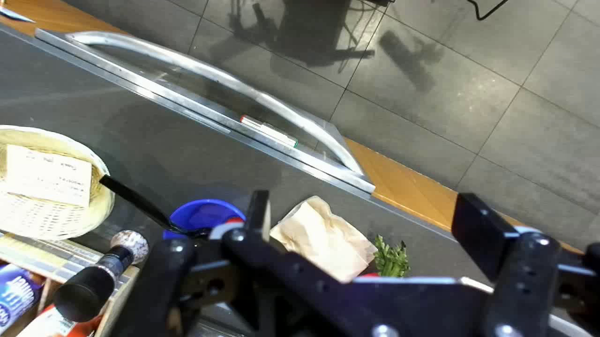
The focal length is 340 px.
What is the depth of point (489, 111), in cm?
139.7
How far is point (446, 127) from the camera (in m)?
1.41
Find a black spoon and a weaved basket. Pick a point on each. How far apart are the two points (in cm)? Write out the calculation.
Black spoon: at (136, 201), depth: about 49.2 cm
Weaved basket: at (52, 224), depth: about 52.7 cm
Difference in the image plane: about 15.1 cm
Depth difference = 52.7 - 49.2 = 3.5 cm
Distance = sqrt(difference in the image plane^2 + depth difference^2) = sqrt(15.1^2 + 3.5^2) = 15.5 cm
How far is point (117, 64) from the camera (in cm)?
54.4
